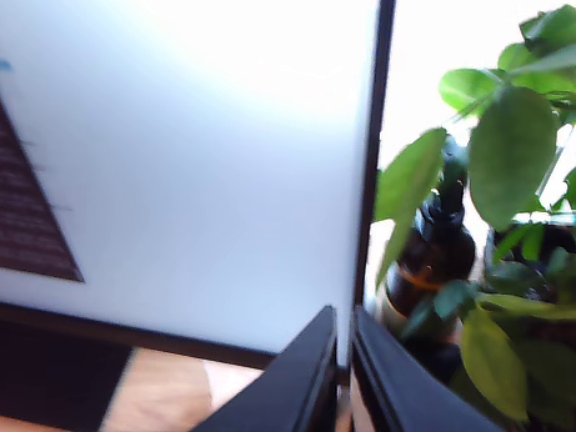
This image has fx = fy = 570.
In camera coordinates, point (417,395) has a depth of 9 cm.
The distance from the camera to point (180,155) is 24 cm.
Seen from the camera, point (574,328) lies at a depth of 27 cm.
